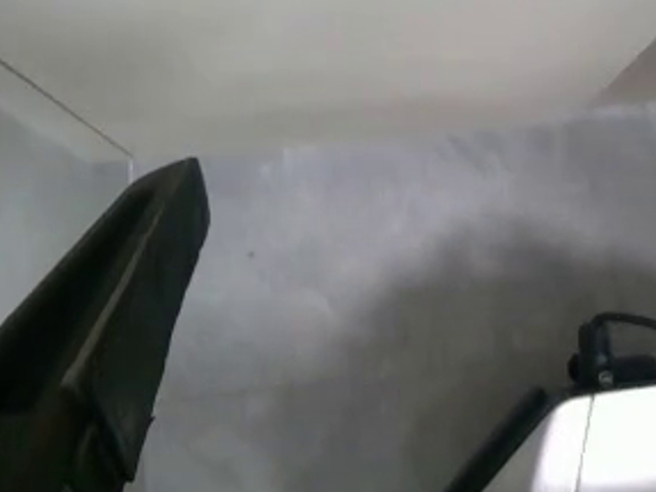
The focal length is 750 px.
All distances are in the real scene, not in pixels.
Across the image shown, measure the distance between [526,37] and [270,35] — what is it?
0.504 feet

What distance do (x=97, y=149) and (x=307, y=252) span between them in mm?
236

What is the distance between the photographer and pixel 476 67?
0.483 metres

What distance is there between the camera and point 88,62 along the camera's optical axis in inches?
16.84

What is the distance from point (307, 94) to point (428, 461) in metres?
0.409

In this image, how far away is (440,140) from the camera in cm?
78.1

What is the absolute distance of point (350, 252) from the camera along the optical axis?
2.536 feet

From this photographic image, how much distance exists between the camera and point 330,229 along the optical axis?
77.6 cm

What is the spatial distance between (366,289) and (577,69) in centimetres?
33.6

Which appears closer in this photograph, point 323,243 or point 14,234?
point 14,234

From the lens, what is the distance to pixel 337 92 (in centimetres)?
51.8

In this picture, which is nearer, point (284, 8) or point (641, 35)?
point (284, 8)

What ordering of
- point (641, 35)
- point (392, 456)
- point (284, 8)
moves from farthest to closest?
point (392, 456), point (641, 35), point (284, 8)

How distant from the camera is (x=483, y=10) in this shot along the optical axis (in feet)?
1.286

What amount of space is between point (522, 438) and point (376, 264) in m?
0.285

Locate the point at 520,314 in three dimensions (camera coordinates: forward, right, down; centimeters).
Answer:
(76.0, 19.9, 7.1)

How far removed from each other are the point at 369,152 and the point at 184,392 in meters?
0.302

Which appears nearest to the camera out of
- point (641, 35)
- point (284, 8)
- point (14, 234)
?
point (284, 8)

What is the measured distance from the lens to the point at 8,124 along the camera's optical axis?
0.526 meters

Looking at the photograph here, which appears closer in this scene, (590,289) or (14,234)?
(14,234)

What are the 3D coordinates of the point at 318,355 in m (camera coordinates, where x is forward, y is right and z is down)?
(0.765, -0.006, 0.109)

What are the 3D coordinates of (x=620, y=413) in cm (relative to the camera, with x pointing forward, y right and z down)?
(51.4, 20.8, 11.9)

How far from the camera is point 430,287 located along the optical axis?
2.516 ft
